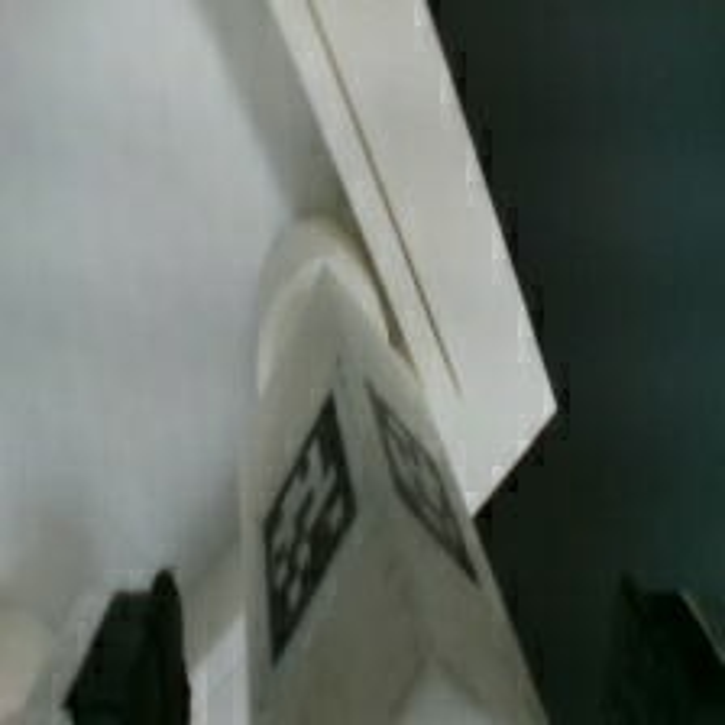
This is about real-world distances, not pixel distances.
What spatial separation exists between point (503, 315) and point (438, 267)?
0.065 ft

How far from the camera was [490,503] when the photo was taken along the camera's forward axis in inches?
7.00

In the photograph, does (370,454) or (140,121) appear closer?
(370,454)

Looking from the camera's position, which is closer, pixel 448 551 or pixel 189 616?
pixel 448 551

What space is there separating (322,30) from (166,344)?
7.1 cm

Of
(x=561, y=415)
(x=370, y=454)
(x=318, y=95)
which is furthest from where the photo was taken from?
(x=561, y=415)

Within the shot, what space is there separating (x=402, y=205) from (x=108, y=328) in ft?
0.280

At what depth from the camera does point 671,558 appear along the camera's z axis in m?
0.196

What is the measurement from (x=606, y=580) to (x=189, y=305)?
6.25 inches

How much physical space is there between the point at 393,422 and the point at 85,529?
0.372ft

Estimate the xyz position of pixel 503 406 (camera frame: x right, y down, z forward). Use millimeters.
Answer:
(37, 8, 140)

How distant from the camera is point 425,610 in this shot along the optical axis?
6.0 cm

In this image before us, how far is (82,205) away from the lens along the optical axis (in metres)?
0.137

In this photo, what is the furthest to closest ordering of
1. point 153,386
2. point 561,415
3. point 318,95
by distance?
point 561,415 > point 153,386 > point 318,95

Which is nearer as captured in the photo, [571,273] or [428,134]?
[428,134]

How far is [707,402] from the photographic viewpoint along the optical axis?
0.604 ft

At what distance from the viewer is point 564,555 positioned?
188mm

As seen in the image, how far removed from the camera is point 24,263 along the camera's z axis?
13.7 cm

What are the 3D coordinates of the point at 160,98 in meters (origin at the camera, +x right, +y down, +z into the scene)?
(-0.054, -0.038, 0.134)

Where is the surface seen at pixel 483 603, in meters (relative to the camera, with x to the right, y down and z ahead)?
(0.018, 0.022, 0.079)

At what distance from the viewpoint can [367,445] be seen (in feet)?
0.257

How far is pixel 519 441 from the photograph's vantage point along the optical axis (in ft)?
0.470

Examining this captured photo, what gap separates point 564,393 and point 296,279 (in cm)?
9.9
